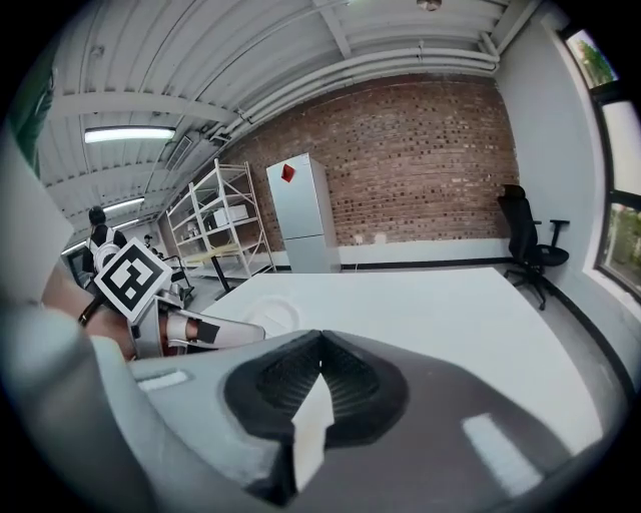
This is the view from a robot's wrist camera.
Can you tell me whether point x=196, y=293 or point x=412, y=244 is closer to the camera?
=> point x=412, y=244
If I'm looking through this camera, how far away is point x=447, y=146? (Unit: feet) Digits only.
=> 3.8
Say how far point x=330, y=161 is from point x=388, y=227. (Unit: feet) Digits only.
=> 3.7
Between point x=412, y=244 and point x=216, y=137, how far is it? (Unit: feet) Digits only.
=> 10.8
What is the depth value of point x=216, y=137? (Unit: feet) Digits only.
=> 5.6
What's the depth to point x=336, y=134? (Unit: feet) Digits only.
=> 5.2
